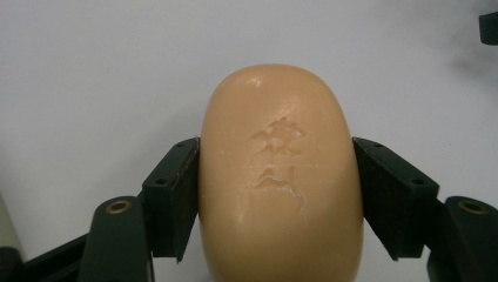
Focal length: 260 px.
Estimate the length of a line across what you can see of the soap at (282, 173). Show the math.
True size ≈ 5.3 cm
Edges: (199, 173), (357, 173)
Apparent size = 357 - 199 = 158 px
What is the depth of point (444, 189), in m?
0.160
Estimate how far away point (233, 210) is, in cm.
7.4
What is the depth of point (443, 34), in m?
0.227
